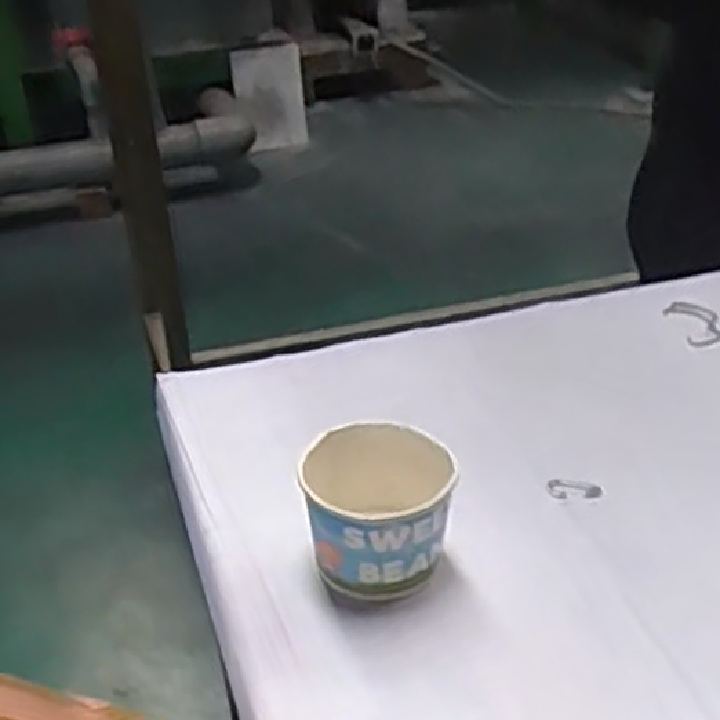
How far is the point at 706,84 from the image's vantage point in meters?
1.212

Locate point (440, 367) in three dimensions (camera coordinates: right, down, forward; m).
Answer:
(0.065, 0.008, 0.804)

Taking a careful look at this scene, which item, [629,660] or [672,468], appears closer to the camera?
[629,660]

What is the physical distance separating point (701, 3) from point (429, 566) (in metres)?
0.811

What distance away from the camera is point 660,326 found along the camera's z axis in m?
0.853

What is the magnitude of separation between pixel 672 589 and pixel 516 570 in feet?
0.317

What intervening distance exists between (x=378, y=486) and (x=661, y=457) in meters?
0.225

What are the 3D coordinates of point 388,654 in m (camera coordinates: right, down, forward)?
(0.017, 0.171, 0.563)

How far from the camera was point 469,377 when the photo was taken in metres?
0.786

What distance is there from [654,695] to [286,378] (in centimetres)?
39.6

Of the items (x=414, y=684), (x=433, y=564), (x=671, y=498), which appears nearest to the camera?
(x=414, y=684)

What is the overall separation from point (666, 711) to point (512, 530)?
0.162 meters

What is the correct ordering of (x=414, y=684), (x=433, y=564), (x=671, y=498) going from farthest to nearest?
(x=671, y=498) > (x=433, y=564) > (x=414, y=684)

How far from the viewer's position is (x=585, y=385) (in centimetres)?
78.4

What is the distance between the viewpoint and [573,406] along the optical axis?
0.758 meters

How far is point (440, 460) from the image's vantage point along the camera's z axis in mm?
617

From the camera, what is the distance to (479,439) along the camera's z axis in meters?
0.725

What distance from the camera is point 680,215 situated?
128.8 cm

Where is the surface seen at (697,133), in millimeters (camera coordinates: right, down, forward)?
(405, -267, 1246)

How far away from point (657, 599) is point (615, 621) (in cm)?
3.3

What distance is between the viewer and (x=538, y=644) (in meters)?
0.571

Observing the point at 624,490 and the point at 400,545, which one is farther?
the point at 624,490
